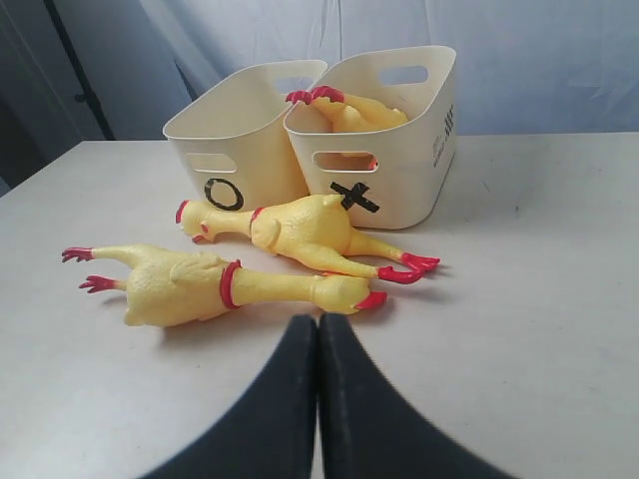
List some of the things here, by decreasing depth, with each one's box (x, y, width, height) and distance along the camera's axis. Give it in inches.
1. yellow rubber chicken: [287, 86, 121, 84]; 25.3 in
2. beige plastic bin: [163, 60, 164, 152]; 23.4 in
3. beige plastic bin: [285, 46, 171, 184]; 21.7 in
4. yellow rubber chicken: [176, 195, 263, 88]; 21.3 in
5. yellow rubber chicken: [62, 244, 324, 83]; 19.9 in

